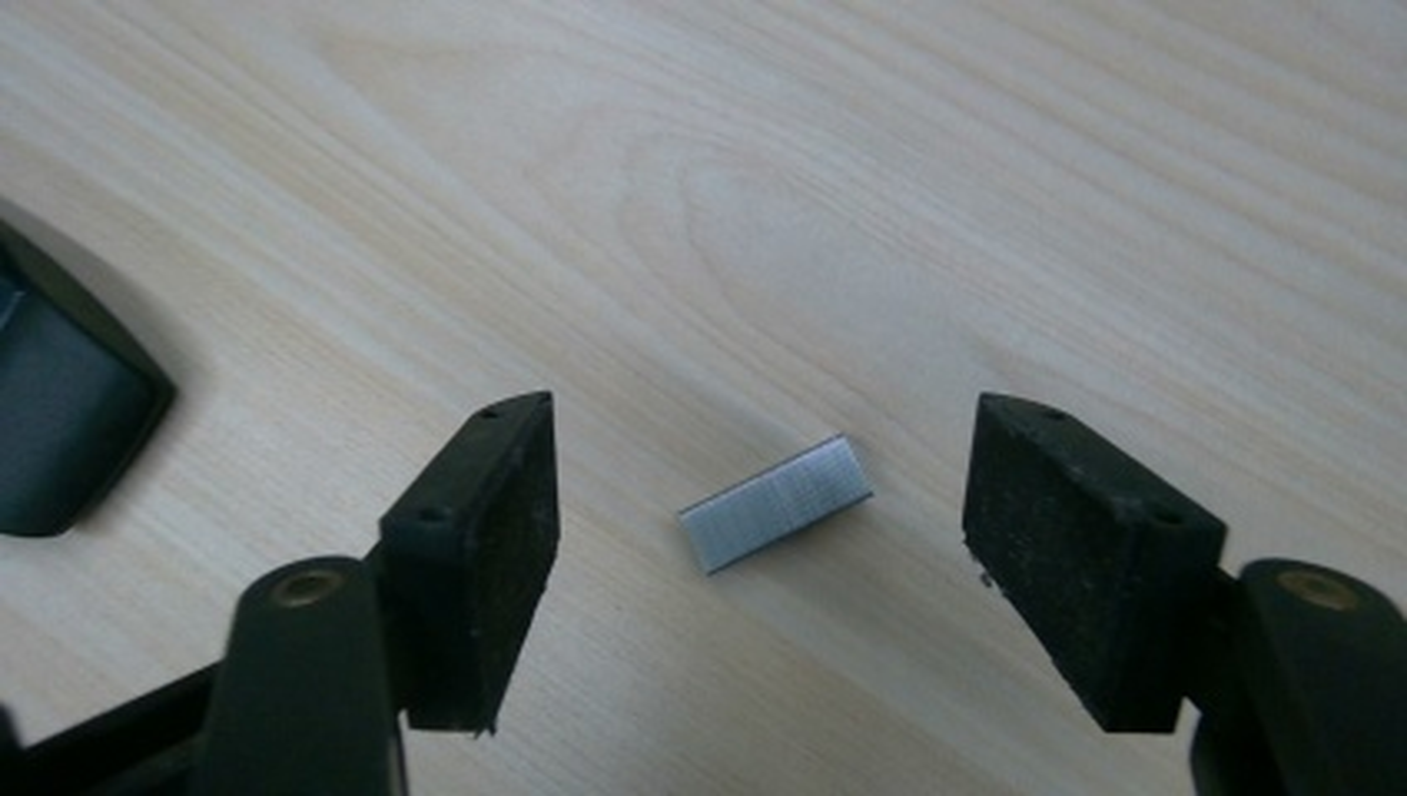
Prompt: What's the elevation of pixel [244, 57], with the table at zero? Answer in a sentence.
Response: It's 0 millimetres up.

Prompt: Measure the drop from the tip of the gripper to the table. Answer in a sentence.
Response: I'd estimate 32 millimetres.

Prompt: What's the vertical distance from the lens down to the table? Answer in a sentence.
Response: The camera is at 144 millimetres.

